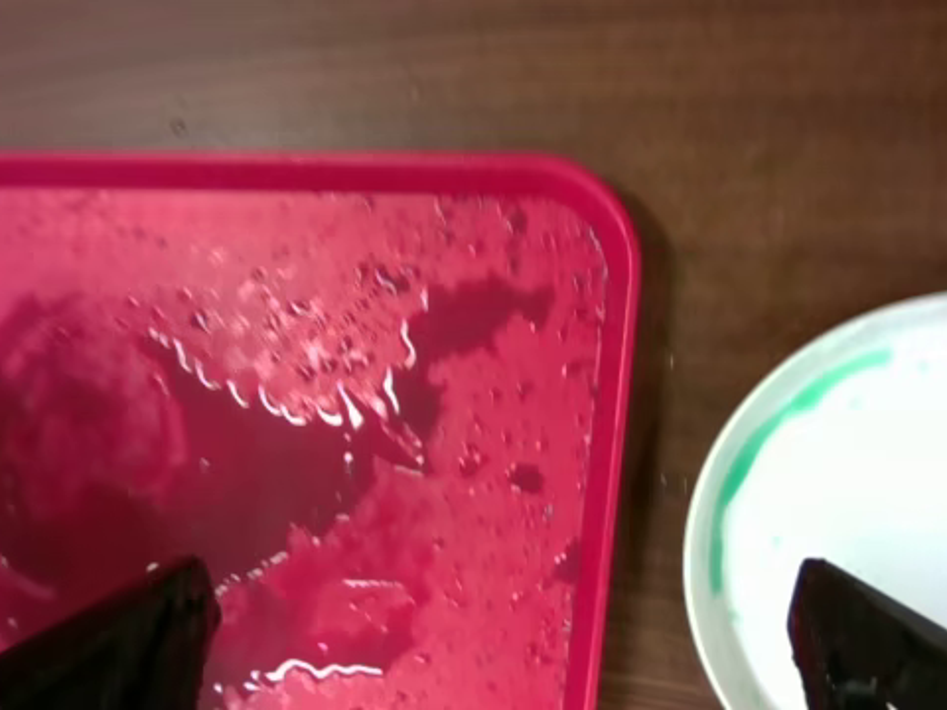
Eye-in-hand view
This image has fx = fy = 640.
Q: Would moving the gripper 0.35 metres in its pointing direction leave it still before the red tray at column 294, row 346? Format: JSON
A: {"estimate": false}
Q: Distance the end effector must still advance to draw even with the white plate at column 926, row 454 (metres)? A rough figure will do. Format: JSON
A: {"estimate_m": 0.12}
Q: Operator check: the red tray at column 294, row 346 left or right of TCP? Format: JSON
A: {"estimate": "left"}
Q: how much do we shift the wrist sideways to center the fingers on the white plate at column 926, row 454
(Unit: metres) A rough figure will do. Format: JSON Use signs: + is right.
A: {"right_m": 0.15}
